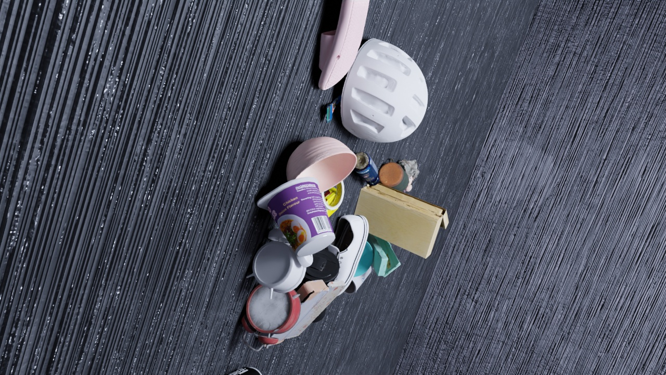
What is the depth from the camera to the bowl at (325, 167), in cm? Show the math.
Edge pixels: (286, 164), (355, 164)
True span parallel to the image plane ≈ 14.2 cm
Apparent span = 355 - 286 = 69 px
Focal length ≈ 480 px
Depth = focal length × true span / apparent span = 480 × 14.2 / 69 = 98.8 cm
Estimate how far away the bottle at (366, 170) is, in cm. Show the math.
Edge pixels: (356, 158), (379, 180)
True span parallel to the image plane ≈ 8.8 cm
Apparent span = √((379 - 356)² + (180 - 158)²) = 32 px
Depth = focal length × true span / apparent span = 480 × 8.8 / 32 = 132.0 cm
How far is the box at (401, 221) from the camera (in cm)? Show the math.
Edge pixels: (360, 191), (446, 228)
True span parallel to the image plane ≈ 27.9 cm
Apparent span = √((446 - 360)² + (228 - 191)²) = 94 px
Depth = focal length × true span / apparent span = 480 × 27.9 / 94 = 142.5 cm
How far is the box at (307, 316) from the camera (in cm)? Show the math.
Edge pixels: (267, 344), (332, 281)
True span parallel to the image plane ≈ 22.1 cm
Apparent span = √((332 - 267)² + (344 - 281)²) = 91 px
Depth = focal length × true span / apparent span = 480 × 22.1 / 91 = 116.6 cm
